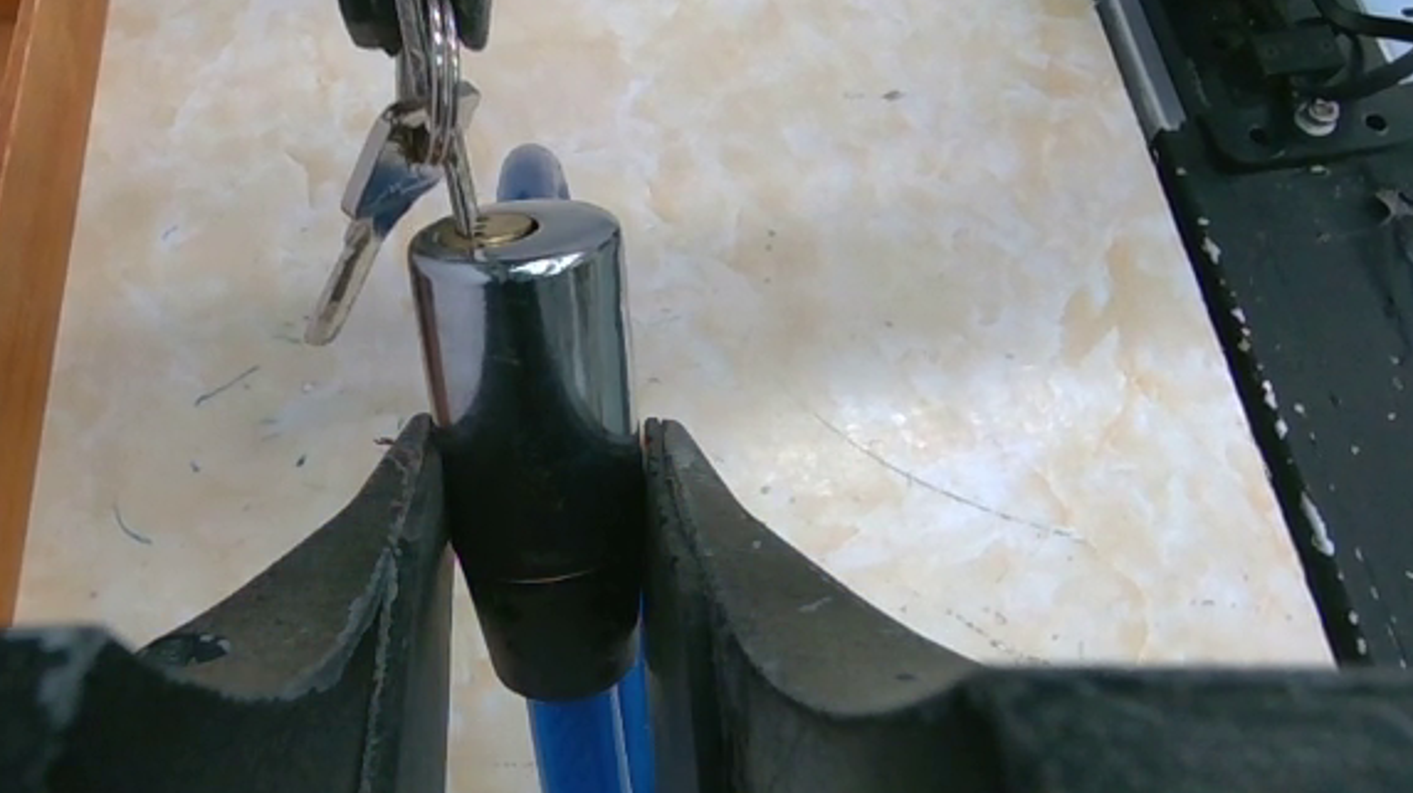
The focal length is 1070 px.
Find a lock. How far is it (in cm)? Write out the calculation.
Position in the image: (522, 386)
Edges: (441, 440), (630, 414)
Apparent span = √((630 − 441)² + (440 − 414)²) = 191 px
Real span ≈ 2.2 cm
Depth = focal length × real span / apparent span = 1070 × 2.2 / 191 = 12.3 cm
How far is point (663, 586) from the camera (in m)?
0.104
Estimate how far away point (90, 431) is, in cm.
35.8
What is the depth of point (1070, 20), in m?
0.405
